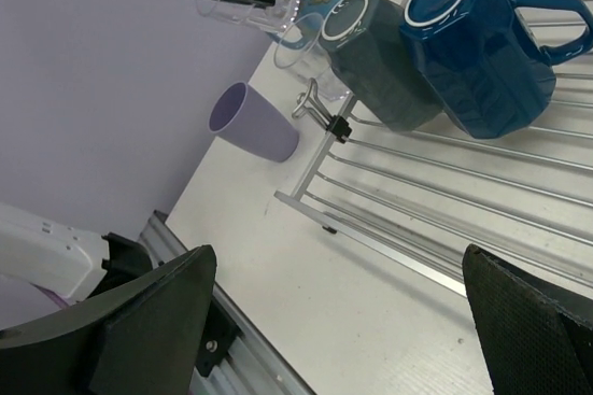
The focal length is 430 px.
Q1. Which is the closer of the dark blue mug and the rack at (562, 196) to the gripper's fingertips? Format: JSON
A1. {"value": "dark blue mug"}

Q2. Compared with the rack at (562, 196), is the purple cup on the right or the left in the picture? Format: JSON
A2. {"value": "left"}

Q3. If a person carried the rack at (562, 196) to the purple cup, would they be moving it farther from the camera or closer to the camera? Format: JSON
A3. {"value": "farther"}

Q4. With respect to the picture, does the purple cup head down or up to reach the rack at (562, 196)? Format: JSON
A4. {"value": "down"}

